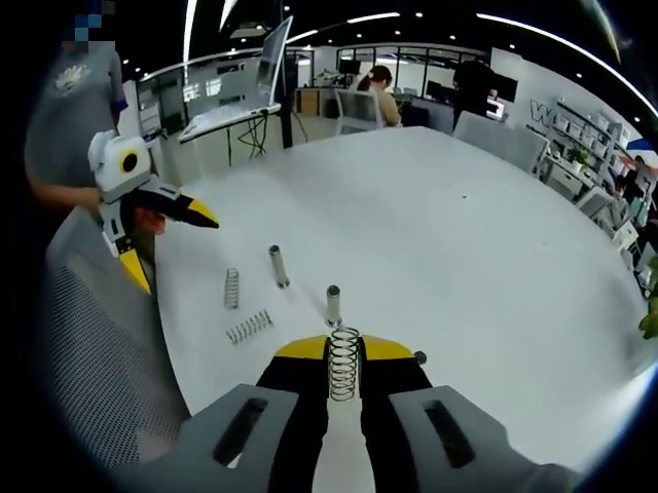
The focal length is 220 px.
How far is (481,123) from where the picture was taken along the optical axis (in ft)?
2.67

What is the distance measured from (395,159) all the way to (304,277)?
46.5 cm

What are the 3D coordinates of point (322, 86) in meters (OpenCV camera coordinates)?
(-0.374, -3.740, 4.263)

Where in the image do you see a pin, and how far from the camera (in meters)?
(333, 304), 0.190 meters

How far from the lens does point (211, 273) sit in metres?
0.26

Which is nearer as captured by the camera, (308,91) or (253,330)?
(253,330)

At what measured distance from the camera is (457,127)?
0.93m

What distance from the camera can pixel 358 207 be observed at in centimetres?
37.8

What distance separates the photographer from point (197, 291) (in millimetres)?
237

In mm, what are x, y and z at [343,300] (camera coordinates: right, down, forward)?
(7, 65, 239)

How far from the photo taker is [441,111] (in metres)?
3.75

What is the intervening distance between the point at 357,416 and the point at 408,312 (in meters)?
0.13

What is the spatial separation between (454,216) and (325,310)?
30.2cm

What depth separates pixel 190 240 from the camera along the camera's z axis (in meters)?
0.31

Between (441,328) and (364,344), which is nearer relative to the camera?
(364,344)

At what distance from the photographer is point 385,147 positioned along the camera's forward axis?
0.66m

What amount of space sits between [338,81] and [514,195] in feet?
16.85
